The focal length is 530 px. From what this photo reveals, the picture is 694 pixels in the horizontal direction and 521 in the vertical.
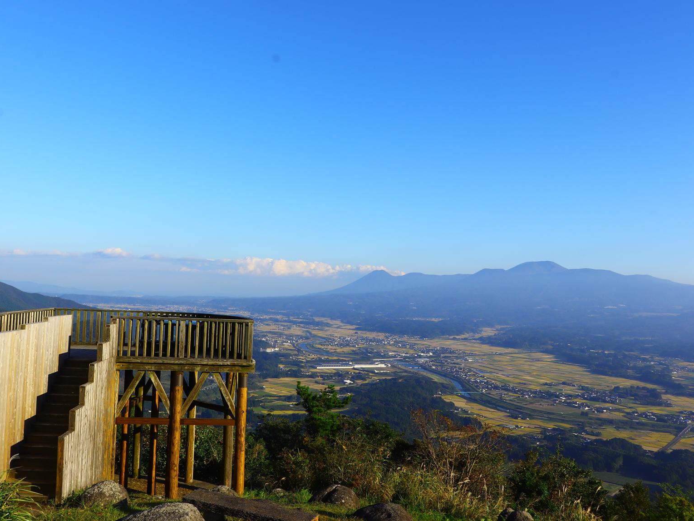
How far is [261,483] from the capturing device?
49.6ft

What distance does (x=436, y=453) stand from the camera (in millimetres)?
16857

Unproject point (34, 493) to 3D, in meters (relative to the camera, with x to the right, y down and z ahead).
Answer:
(-5.02, 3.75, 8.32)

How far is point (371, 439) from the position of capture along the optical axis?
22.4 meters

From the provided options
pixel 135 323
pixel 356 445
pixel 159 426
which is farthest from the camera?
pixel 159 426

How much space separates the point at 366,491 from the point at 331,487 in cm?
119

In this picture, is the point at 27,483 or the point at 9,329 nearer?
the point at 27,483

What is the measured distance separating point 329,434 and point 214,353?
11.8 meters

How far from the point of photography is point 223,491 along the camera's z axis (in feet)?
35.8

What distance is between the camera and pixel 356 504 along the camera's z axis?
10.5 m

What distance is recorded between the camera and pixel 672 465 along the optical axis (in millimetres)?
69429

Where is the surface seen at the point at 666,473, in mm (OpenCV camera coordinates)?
(40437, 26975, 67942)

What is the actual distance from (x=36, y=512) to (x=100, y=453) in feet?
8.73

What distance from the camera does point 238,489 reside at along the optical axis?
12.4m

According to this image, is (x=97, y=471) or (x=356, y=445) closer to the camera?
(x=97, y=471)

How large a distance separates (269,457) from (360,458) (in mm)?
8934

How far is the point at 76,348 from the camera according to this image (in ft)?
47.4

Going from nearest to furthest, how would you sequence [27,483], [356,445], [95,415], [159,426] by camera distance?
[27,483] < [95,415] < [356,445] < [159,426]

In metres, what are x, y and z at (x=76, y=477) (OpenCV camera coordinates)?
(-4.85, 3.89, 9.30)

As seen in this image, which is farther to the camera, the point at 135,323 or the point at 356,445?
the point at 356,445

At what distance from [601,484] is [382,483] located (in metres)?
13.7

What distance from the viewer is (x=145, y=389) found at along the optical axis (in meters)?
15.2

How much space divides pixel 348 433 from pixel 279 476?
9.49 meters
